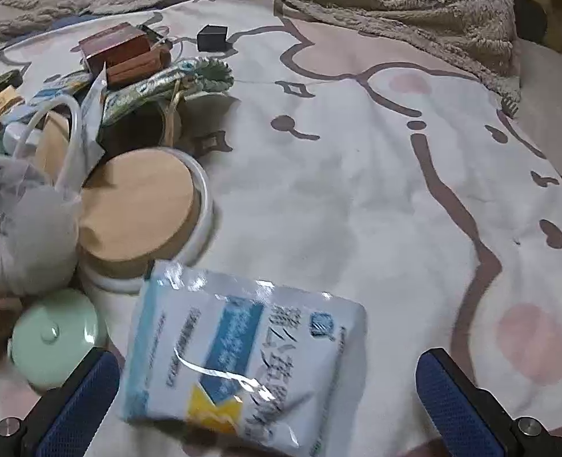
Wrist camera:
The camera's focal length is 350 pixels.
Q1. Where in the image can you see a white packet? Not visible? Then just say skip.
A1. [244, 360]

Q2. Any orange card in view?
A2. Nope.

